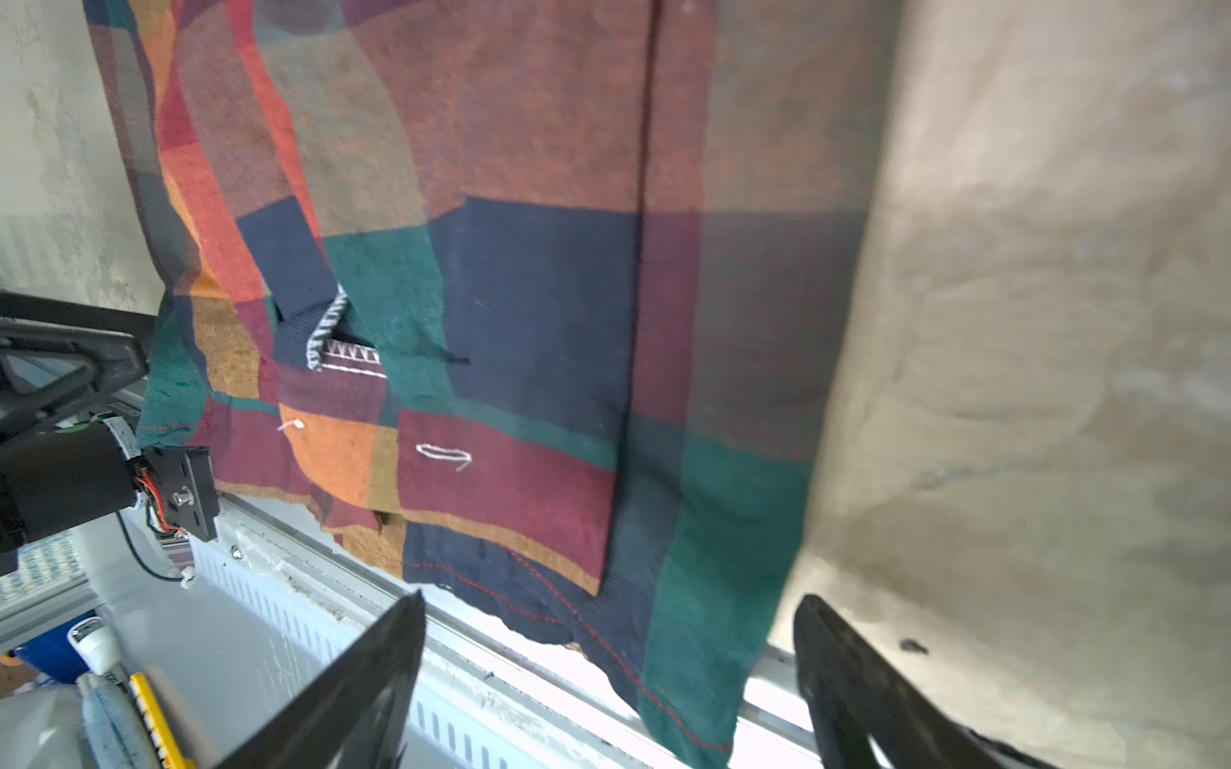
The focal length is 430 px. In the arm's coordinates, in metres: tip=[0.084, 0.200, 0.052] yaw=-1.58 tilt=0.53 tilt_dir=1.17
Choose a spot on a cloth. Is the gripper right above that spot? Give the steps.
Cloth: at (626, 158)
Spot straight below the gripper: (658, 540)
Error right in the picture ~ -0.008 m
Error up in the picture ~ 0.092 m
Picture right, in the arm's axes = (cos(yaw), sin(yaw)) = (cos(-1.58), sin(-1.58)) = (-0.009, -1.000)
Picture up, in the arm's axes = (-sin(yaw), cos(yaw)) = (1.000, -0.009)
Move = error right * picture right + error up * picture up = -0.008 * (-0.009, -1.000) + 0.092 * (1.000, -0.009) = (0.092, 0.007) m
Goal = tip + move = (0.084, 0.200) + (0.092, 0.007) = (0.176, 0.207) m
Length of the move = sqrt(0.092**2 + 0.007**2) = 0.092 m
Lined up (within 0.02 m)? 0.092 >= 0.02, so no
